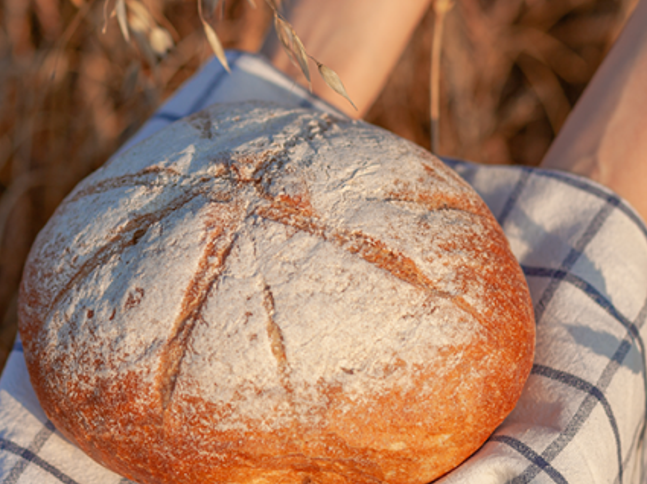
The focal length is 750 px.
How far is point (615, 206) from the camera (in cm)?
44.7
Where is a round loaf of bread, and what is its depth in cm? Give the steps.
Position in the image: (276, 314)
Endpoints: (20, 300), (532, 323)
Span in the image = sqrt((532 - 20)**2 + (323 - 300)**2) = 513 px
True span ~ 24.4 cm
Depth = focal length * true span / span in the image = 750 * 24.4 / 513 = 35.7 cm
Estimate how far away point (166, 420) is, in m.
0.35
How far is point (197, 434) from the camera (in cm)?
34.7
